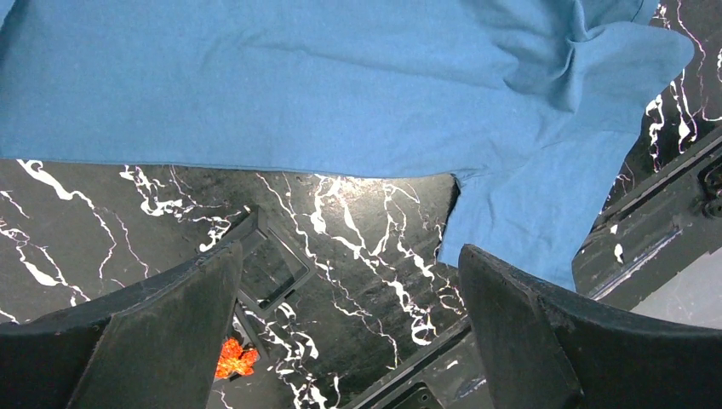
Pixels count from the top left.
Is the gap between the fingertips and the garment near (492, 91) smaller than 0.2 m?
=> No.
